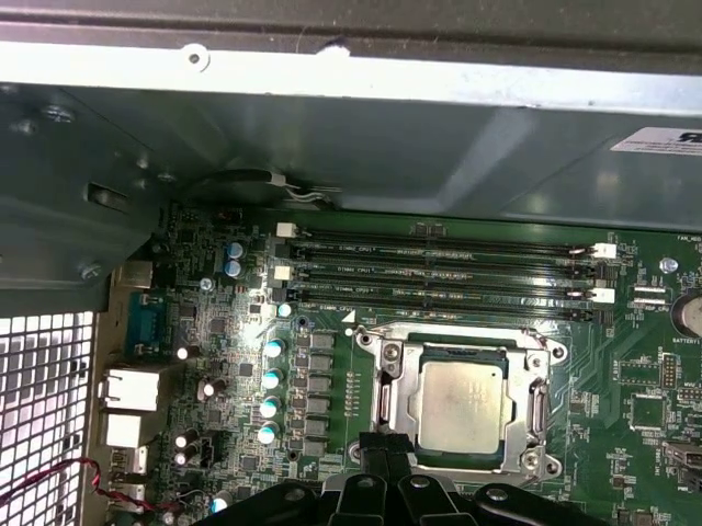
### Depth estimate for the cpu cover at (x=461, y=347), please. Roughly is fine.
The z-distance from the camera to the cpu cover at (x=461, y=347) is 21 cm.

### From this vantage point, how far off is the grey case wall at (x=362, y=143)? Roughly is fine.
As far as I can tell, the grey case wall at (x=362, y=143) is 13 cm from the camera.

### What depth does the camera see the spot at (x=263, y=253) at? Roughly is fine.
The spot at (x=263, y=253) lies at roughly 22 cm from the camera.

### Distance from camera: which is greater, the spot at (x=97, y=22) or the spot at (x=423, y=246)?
Comparing how far the spot at (x=97, y=22) and the spot at (x=423, y=246) are from the camera, the farther is the spot at (x=423, y=246).

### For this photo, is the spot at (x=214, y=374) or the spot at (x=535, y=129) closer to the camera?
Weighing the spot at (x=214, y=374) against the spot at (x=535, y=129) for camera distance, the nearer is the spot at (x=535, y=129).

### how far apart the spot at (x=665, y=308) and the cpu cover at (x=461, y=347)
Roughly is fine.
The segment joining the spot at (x=665, y=308) and the cpu cover at (x=461, y=347) has a length of 10 cm.

